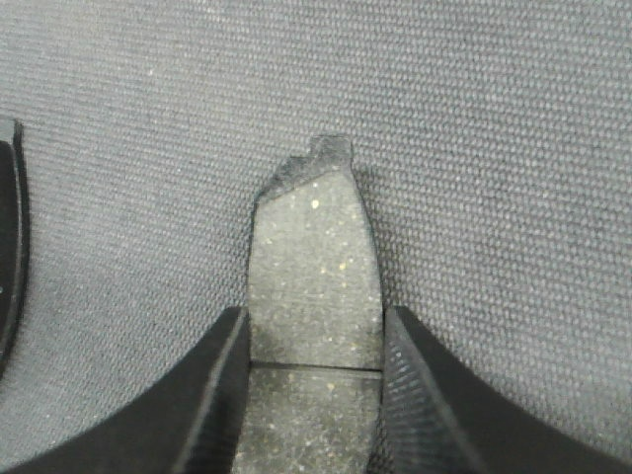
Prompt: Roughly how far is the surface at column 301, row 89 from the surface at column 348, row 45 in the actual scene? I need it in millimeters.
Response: 19mm

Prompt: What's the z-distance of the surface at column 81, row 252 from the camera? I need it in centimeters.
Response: 17.1cm

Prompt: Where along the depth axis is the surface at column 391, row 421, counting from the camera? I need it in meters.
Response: 0.109m

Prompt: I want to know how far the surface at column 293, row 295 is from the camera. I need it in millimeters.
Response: 119mm

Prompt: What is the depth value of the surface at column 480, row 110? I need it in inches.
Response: 5.4in

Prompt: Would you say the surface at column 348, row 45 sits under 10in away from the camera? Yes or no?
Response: Yes

